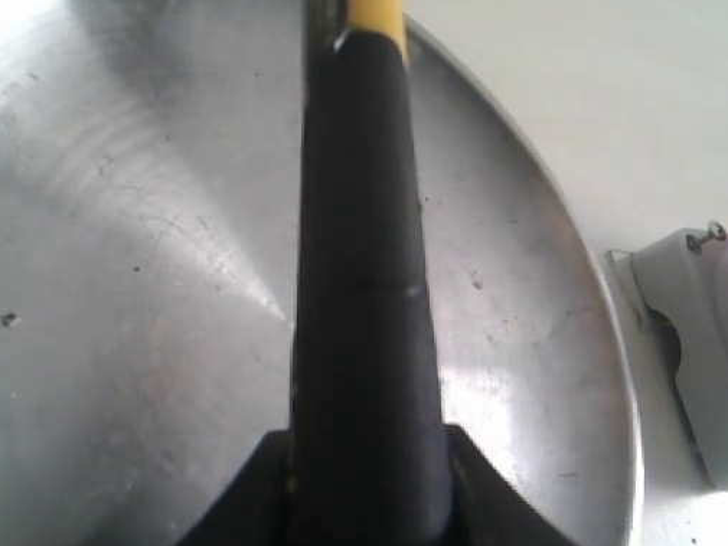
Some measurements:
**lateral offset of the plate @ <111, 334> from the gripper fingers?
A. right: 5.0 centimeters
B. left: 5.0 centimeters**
B

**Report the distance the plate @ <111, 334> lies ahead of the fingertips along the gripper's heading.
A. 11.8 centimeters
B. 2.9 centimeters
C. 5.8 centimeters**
B

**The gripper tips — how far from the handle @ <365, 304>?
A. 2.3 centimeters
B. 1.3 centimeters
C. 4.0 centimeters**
C

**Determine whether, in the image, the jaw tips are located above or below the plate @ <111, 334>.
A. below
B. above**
A

